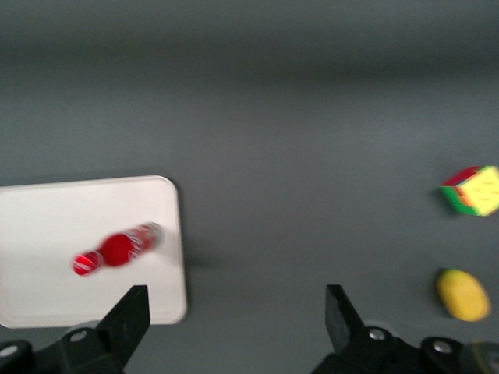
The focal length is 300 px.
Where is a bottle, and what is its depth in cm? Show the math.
Location: (122, 247)
Endpoints: (111, 236), (123, 264)
Apparent size = √((123 - 111)² + (264 - 236)²) = 30 px
Physical size ≈ 4.3 cm
Distance from the camera = focal length · physical size / apparent size = 300 · 4.3 / 30 = 43.0 cm
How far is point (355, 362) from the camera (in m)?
0.079
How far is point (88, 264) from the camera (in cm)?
35.6
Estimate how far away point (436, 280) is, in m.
0.491
